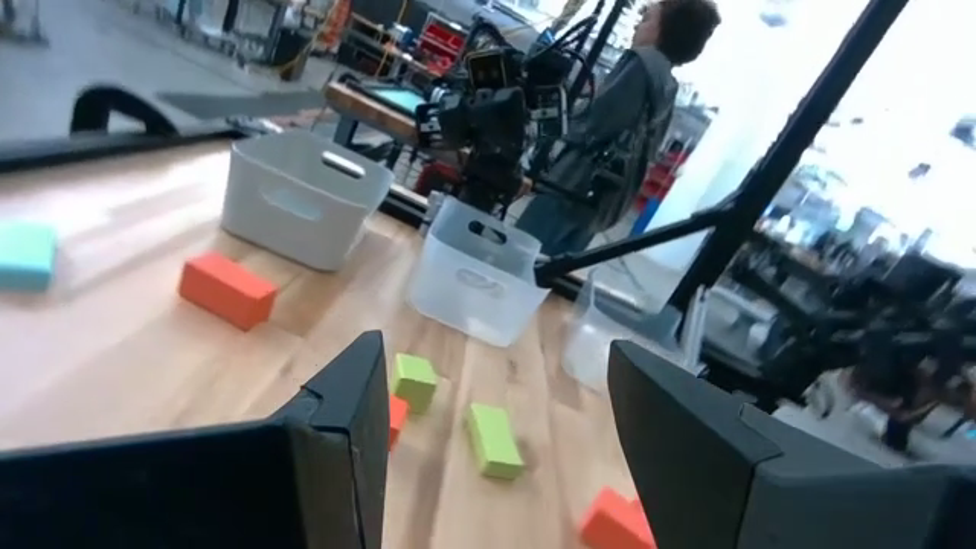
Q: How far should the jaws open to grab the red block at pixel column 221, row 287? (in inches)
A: 1.6 in, roughly.
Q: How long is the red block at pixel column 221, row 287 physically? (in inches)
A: Best guess, 2.6 in.
